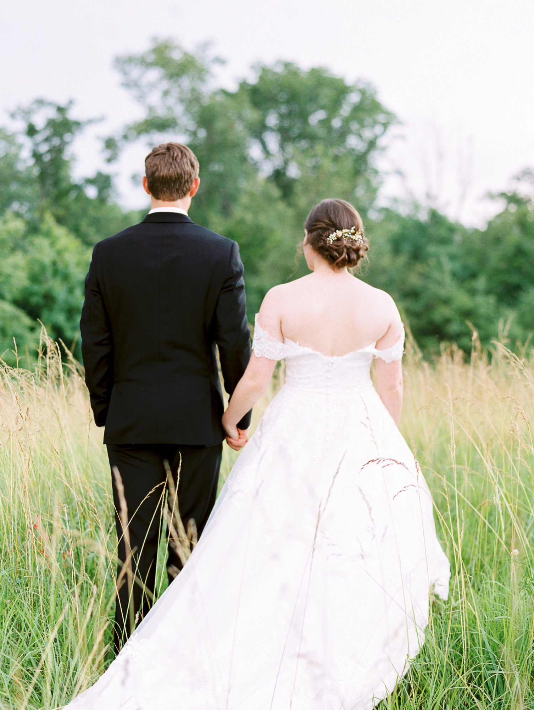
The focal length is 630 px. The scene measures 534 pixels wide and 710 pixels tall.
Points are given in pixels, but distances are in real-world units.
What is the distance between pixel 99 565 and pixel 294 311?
142 cm

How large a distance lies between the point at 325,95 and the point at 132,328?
2923 centimetres

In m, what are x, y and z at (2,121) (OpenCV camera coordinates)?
(-10.76, -9.50, 25.77)

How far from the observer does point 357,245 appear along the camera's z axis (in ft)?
9.48

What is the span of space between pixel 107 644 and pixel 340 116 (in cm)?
3073

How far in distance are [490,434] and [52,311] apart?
1545 centimetres

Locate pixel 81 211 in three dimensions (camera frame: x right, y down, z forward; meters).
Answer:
(-7.46, -5.74, 25.44)

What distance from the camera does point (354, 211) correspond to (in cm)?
297

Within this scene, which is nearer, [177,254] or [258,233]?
[177,254]

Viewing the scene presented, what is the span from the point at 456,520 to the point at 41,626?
2.19 m

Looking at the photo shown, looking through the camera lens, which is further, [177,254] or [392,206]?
[392,206]

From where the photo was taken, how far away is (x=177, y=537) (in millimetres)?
2647

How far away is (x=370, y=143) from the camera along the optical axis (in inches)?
1186

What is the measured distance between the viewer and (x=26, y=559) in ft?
9.74

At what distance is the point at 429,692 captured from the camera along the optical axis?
234 cm

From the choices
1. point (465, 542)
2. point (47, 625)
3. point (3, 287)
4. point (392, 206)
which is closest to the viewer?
point (47, 625)

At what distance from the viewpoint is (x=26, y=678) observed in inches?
97.6

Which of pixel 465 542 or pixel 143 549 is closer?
pixel 143 549

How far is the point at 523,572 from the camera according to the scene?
300 cm

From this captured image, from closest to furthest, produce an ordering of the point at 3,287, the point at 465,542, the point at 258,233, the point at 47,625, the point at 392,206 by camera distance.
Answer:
the point at 47,625
the point at 465,542
the point at 3,287
the point at 258,233
the point at 392,206

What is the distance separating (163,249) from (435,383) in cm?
406

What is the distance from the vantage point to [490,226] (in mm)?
24634

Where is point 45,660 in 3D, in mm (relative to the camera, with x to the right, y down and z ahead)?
(-892, 1227, 2497)
